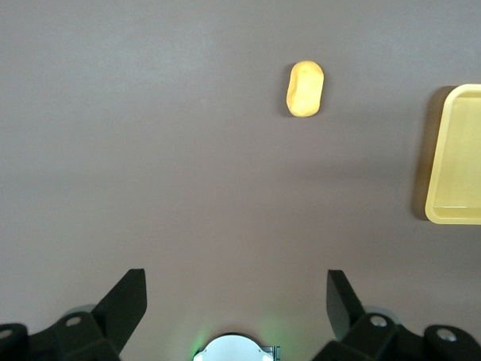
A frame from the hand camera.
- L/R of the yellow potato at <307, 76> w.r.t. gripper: Right.
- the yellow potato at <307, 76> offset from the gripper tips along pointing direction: 34.4 centimetres.
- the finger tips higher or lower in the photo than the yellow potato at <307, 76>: Lower.
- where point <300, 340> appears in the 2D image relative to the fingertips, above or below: Below.
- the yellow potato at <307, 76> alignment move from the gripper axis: 9.1 centimetres right, 18.7 centimetres up.
